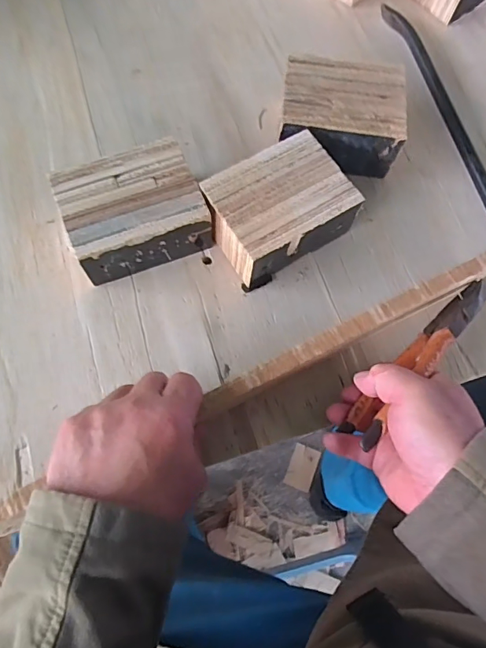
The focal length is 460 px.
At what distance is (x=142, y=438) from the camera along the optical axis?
11.48 inches

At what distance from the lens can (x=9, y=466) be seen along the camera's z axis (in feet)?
1.27

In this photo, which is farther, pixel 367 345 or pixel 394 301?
pixel 367 345

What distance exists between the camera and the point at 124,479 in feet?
0.93

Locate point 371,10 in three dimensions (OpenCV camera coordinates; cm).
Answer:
(16.2, -39.5, 57.4)

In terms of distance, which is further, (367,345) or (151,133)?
(151,133)

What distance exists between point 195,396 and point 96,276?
16.7 cm

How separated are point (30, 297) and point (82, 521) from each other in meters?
0.25

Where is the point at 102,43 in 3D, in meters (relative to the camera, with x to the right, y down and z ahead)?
(-0.170, -0.340, 0.551)

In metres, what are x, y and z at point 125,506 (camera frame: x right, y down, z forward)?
(-0.071, 0.110, 0.274)

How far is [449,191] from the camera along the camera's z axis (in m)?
0.48

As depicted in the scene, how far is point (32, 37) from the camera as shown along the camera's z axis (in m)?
0.55

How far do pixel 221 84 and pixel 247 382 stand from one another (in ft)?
1.23

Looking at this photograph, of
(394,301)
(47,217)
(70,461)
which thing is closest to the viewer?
(70,461)

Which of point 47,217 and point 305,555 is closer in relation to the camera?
point 47,217

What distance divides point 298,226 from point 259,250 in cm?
4.1

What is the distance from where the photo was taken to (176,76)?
0.54 meters

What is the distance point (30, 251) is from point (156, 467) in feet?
0.92

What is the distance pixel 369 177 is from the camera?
483 mm

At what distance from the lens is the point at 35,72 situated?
53.1 cm

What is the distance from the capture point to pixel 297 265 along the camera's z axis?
0.45 metres

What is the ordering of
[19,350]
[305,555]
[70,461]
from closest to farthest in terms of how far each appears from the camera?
[70,461] → [19,350] → [305,555]

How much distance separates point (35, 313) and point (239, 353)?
7.83 inches
